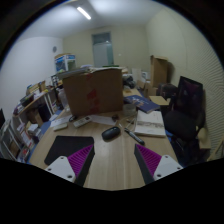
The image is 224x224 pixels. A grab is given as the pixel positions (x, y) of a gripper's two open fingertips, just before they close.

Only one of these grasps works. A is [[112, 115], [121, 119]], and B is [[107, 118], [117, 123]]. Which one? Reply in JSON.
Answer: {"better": "A", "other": "misses"}

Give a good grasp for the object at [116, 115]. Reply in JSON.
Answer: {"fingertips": [[110, 118], [120, 117]]}

